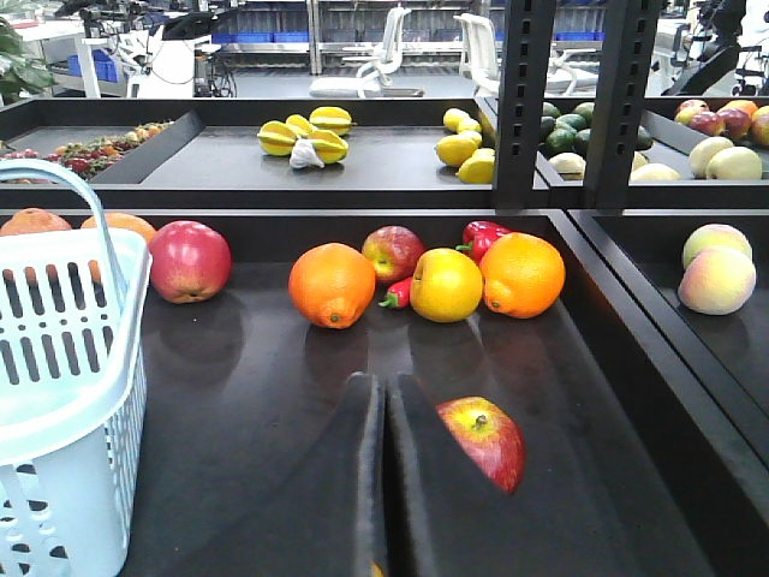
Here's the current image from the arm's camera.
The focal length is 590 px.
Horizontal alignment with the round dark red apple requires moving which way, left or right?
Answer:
right
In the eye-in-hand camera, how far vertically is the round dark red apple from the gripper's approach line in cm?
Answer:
down by 18.1
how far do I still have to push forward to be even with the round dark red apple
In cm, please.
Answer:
22.6
